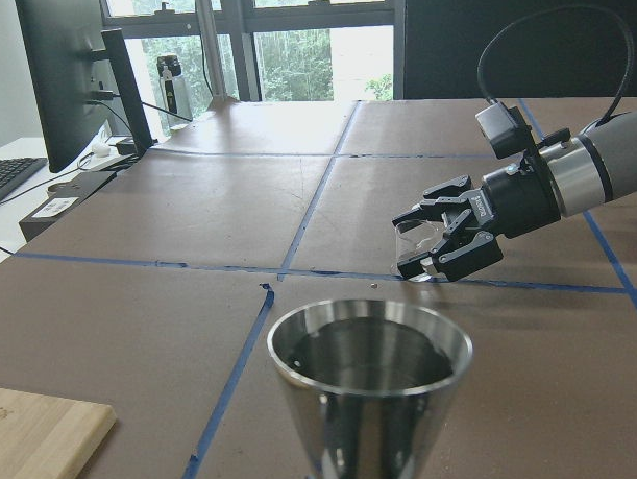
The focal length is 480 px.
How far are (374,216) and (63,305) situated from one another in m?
0.428

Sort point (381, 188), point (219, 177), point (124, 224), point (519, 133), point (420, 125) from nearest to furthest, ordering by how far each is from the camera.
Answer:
point (519, 133) < point (124, 224) < point (381, 188) < point (219, 177) < point (420, 125)

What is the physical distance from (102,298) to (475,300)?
43.8 cm

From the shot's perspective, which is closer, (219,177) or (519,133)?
(519,133)

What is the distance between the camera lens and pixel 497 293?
541 millimetres

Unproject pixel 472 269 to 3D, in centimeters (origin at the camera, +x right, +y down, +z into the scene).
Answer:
(15.8, 3.1, 49.3)

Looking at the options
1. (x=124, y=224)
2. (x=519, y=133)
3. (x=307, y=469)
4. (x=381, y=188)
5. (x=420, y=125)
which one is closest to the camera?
(x=307, y=469)

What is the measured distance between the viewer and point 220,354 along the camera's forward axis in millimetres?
490

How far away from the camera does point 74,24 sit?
934 millimetres

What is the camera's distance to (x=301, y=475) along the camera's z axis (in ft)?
1.212

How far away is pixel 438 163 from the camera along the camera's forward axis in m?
0.881

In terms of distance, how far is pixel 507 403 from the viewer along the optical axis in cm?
41.2

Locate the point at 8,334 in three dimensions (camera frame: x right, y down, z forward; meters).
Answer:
(-0.345, 0.106, 0.542)

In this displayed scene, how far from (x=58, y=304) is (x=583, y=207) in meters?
0.592

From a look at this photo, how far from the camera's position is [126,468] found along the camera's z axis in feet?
1.264

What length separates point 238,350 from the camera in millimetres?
494

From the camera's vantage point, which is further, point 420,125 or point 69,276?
point 420,125

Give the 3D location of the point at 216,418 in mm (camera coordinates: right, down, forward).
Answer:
(-89, 156, 421)

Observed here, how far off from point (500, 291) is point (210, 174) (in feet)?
1.874

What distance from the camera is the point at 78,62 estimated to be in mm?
951

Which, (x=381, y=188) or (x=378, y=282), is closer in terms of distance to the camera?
(x=378, y=282)

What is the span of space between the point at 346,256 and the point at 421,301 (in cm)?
13.0

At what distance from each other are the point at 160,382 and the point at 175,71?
1.027 m
